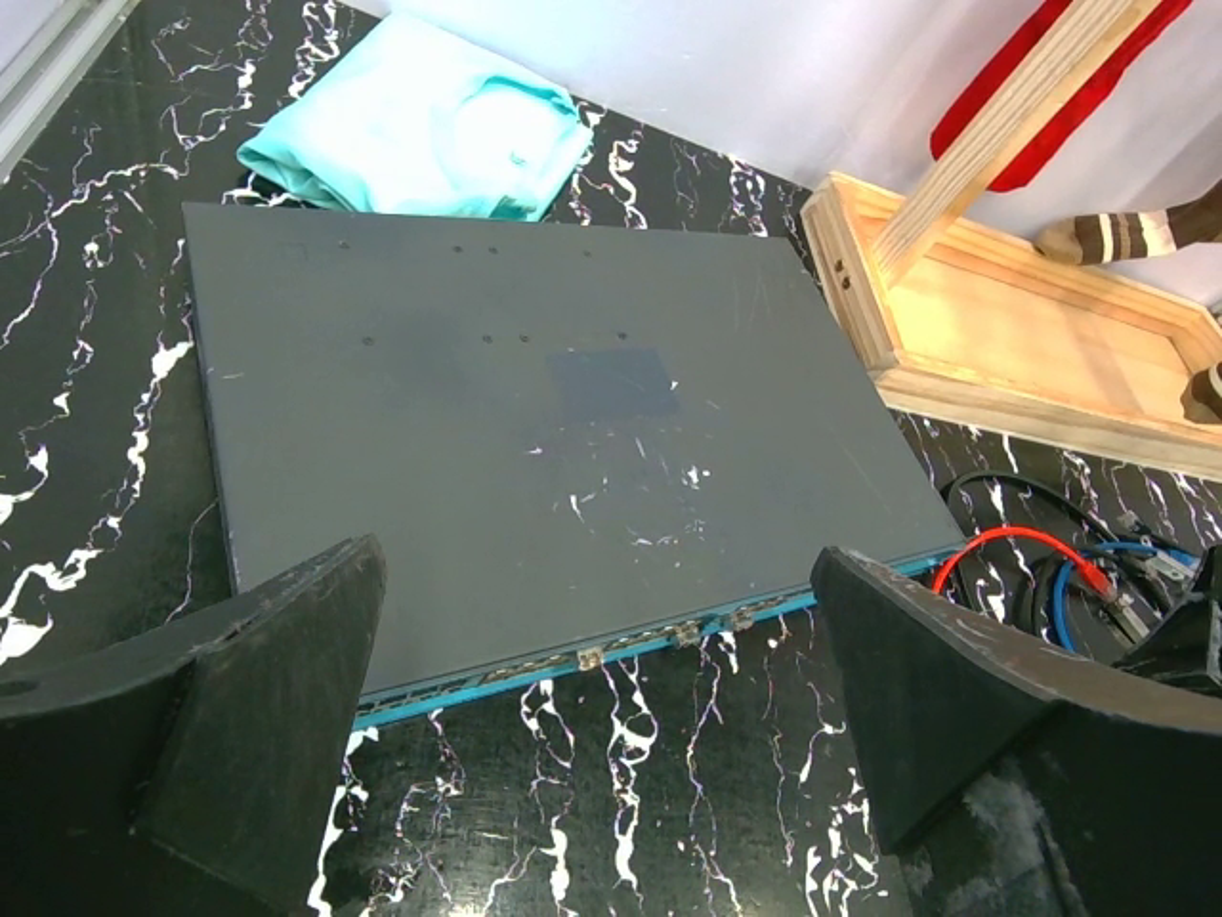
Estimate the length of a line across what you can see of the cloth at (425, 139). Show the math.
Real span ≈ 18.3 cm
Edge pixels: (313, 87), (553, 198)
Span in pixels = √((553 − 313)² + (198 − 87)²) = 264 px
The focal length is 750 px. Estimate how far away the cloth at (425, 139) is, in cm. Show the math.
Depth = focal length × real span ÷ span in pixels = 750 × 18.3 ÷ 264 = 52.0 cm
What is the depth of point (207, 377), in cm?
35.0
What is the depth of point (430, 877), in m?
0.317
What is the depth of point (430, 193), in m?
0.502
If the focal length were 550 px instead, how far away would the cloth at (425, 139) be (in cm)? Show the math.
Depth = focal length × real span ÷ span in pixels = 550 × 18.3 ÷ 264 = 38.1 cm
